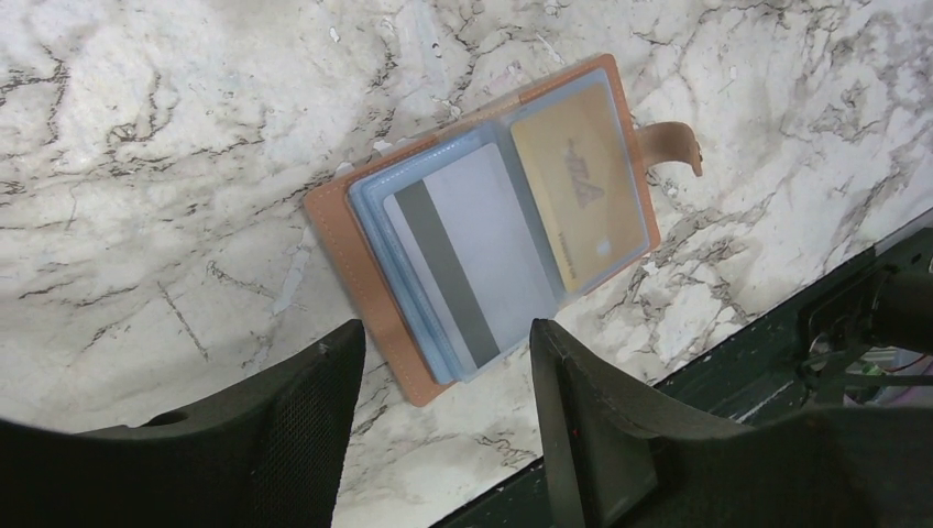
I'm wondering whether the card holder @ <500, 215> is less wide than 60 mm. nope
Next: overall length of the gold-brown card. It comes to about 83 mm.
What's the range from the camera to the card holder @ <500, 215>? I'd say 202 mm.
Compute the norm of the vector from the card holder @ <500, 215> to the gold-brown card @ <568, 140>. Looks like 48 mm.
